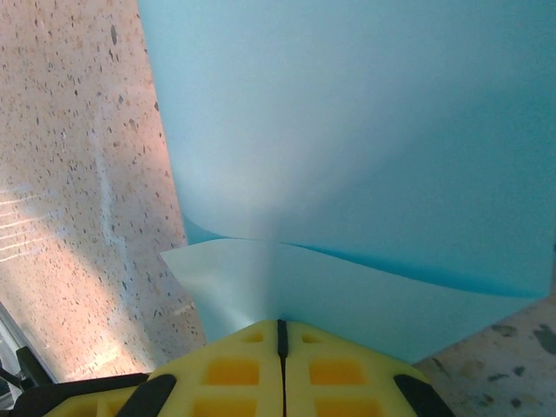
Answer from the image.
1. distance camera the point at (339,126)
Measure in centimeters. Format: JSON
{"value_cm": 6.8}
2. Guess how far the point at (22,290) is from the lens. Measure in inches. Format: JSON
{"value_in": 12.4}
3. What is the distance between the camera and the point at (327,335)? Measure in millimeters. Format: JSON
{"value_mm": 79}
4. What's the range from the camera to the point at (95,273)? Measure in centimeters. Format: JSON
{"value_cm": 17.9}
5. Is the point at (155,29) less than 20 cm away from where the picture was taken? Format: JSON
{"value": true}
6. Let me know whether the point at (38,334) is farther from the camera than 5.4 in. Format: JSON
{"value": true}
